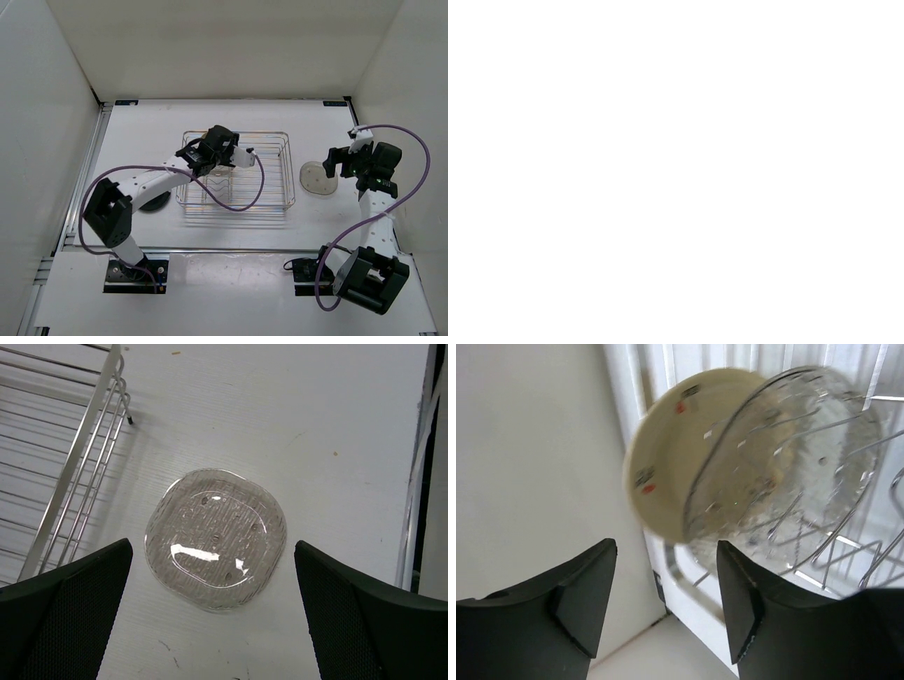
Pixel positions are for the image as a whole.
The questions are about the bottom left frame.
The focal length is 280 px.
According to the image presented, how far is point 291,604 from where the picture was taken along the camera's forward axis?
1.000 ft

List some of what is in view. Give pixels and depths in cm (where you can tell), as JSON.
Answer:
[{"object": "rack", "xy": [73, 484]}, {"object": "metal rail", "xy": [413, 505], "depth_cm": 32.8}]

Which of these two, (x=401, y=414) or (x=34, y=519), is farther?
(x=401, y=414)

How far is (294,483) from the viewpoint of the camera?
1.079 feet

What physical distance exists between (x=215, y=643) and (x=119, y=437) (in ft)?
0.88

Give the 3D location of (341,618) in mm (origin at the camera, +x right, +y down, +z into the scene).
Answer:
(40, 35, 92)

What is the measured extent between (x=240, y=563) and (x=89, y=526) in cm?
18.0

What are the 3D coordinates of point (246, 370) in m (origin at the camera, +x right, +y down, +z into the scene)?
(0.029, -0.189, 0.355)

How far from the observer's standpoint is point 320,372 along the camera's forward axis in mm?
355

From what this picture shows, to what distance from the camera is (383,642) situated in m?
0.07

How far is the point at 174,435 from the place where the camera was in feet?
1.11

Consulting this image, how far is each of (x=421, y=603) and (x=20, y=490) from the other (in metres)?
0.40

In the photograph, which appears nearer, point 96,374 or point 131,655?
point 131,655

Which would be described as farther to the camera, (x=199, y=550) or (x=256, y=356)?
(x=256, y=356)

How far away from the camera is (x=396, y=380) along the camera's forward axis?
353 mm

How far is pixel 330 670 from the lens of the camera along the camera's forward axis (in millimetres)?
100

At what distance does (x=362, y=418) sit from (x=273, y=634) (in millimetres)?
285

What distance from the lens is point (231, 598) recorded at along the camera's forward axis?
30.4 centimetres
